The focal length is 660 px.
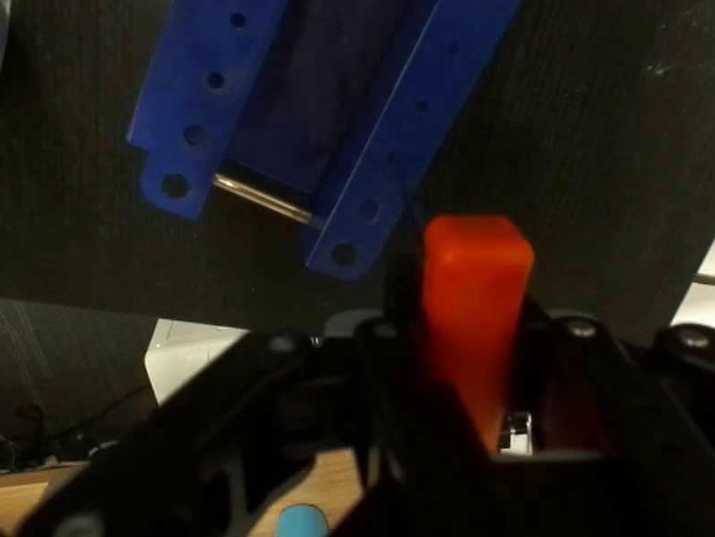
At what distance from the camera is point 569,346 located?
0.121m

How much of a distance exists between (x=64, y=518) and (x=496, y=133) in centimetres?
21.6

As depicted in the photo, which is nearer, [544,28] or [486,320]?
[486,320]

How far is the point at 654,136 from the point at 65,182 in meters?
0.234

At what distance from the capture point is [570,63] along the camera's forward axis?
0.248m

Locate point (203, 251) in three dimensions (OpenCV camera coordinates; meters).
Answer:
(-0.065, -0.007, 0.279)

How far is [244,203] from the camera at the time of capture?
0.268 meters

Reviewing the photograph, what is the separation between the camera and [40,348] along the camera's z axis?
4.292 ft

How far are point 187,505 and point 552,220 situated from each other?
0.224 m

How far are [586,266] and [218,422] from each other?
0.730 ft

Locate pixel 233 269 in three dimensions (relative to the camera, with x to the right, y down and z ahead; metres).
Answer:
(-0.053, 0.001, 0.283)

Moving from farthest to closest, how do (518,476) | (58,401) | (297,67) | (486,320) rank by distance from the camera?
(58,401), (297,67), (486,320), (518,476)

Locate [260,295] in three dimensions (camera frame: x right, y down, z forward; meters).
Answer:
(-0.043, 0.012, 0.290)

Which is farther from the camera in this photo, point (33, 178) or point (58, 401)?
point (58, 401)

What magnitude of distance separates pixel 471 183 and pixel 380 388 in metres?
0.177

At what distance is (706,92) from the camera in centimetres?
25.4

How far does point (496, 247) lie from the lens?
0.429 feet

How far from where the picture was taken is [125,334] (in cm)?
130.0

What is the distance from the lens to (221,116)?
209 millimetres

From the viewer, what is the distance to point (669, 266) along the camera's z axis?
0.286 meters

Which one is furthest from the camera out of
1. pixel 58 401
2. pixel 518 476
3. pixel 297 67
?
pixel 58 401

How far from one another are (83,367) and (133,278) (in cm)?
115.5

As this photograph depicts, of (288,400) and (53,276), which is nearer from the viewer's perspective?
(288,400)
